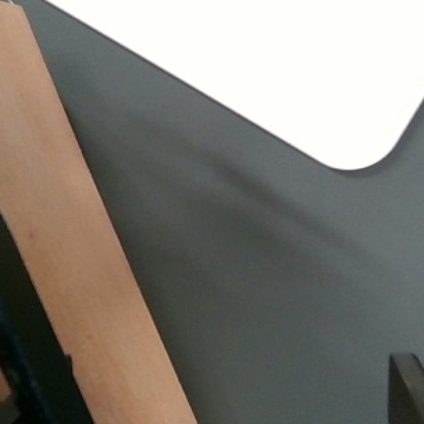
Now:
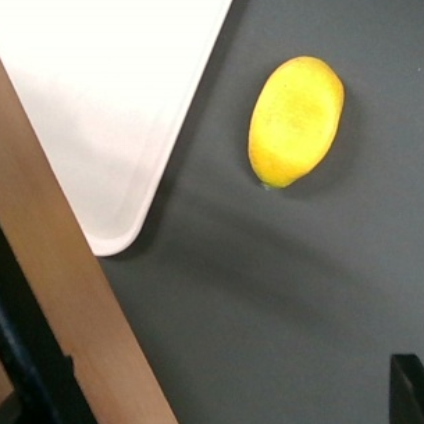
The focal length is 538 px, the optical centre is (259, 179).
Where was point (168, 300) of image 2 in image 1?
[406, 227]
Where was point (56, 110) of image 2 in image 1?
[310, 3]
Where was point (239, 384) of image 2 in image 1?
out of view
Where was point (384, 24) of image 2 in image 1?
out of view
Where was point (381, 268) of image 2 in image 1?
out of view
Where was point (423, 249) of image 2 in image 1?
out of view
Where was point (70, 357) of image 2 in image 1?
on the gripper
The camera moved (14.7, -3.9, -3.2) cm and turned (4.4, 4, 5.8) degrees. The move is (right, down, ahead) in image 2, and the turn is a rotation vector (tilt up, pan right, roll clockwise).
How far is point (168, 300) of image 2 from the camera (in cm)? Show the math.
Match in image 1: (406, 227)
Lens distortion: small
Without the rotation = (406, 227) rotated by (-4.4, -4, -5.8) degrees = (374, 255)
Parallax in x = 374 − 168 = 206 px
Pixels from centre = 374 − 259 = 115 px
Depth = (focal length × move right − pixels from centre × move ahead) ÷ parallax = (538 × 14.7 − 115 × (-3.2)) ÷ 206 = (7908.6 − (-368)) ÷ 206 = 8276.6 ÷ 206 = 40.2 cm
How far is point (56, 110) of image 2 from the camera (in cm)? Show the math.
Match in image 1: (310, 3)
Lens distortion: small
Without the rotation = (310, 3) rotated by (-4.4, -4, -5.8) degrees = (256, 46)
Parallax in x = 256 − 56 = 200 px
Pixels from centre = 256 − 259 = -3 px
Depth = (focal length × move right − pixels from centre × move ahead) ÷ parallax = (538 × 14.7 − (-3) × (-3.2)) ÷ 200 = (7908.6 − 9.6) ÷ 200 = 7899 ÷ 200 = 39.5 cm
